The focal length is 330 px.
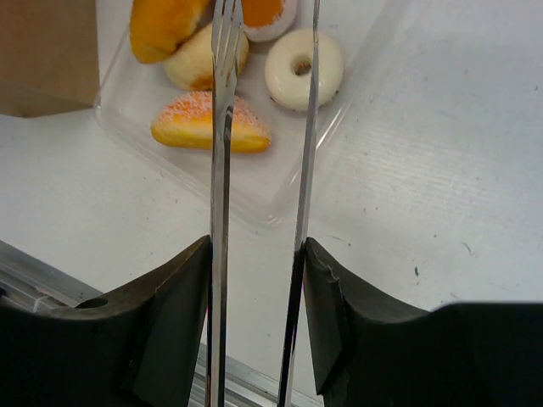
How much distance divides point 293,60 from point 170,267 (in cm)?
23.1

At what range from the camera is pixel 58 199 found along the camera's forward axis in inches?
15.93

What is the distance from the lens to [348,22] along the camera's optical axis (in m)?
0.298

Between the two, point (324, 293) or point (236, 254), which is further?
point (236, 254)

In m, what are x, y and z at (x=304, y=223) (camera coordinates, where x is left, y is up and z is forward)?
(-0.031, -0.014, 0.316)

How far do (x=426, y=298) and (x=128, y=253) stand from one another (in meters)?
0.312

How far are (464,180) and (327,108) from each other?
133 mm

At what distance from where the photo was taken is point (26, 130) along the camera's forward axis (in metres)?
0.416

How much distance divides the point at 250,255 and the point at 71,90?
25.4 centimetres

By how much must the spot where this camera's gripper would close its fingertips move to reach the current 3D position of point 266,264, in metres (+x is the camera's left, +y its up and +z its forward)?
(-0.001, -0.039, 0.180)

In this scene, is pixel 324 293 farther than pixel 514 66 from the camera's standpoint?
No

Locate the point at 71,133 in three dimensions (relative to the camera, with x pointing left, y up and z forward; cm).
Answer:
(24.0, 9.0, 39.5)

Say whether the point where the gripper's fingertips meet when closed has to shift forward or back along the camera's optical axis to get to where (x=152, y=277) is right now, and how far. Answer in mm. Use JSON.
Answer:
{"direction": "back", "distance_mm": 52}

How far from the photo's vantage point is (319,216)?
1.026 ft

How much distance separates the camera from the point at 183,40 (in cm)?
26.1

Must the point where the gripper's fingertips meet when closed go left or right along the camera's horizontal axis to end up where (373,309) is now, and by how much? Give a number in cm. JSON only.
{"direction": "right", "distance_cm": 2.9}

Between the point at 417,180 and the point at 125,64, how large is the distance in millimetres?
330

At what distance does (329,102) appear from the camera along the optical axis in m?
0.305

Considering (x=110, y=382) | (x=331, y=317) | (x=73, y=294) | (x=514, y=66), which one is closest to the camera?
(x=110, y=382)

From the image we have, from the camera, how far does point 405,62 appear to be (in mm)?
286

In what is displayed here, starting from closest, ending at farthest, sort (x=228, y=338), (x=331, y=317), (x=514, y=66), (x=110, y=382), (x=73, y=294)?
(x=110, y=382), (x=331, y=317), (x=514, y=66), (x=228, y=338), (x=73, y=294)

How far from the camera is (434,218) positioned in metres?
0.284

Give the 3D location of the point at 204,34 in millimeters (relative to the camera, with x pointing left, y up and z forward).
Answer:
(53, 137, 259)

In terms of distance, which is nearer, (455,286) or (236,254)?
(455,286)

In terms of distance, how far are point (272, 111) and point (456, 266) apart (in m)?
0.216

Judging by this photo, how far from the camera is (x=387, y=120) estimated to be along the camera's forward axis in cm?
29.2

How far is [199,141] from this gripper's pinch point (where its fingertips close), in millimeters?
169
